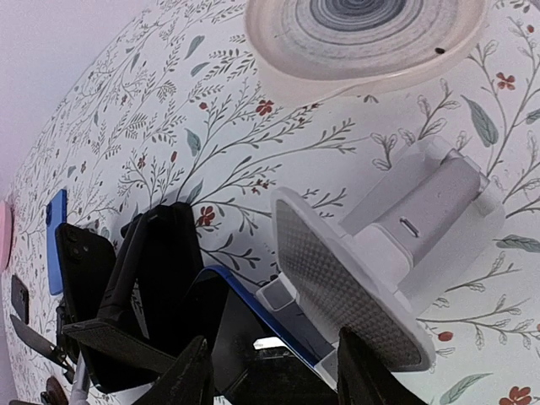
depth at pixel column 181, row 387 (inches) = 2.5
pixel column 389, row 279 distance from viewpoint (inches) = 3.1
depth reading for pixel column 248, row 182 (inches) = 7.7
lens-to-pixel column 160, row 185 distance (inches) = 9.4
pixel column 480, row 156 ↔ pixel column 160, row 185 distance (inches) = 9.4
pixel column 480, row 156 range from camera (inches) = 5.0
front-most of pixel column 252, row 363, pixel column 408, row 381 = pixel column 408, row 381
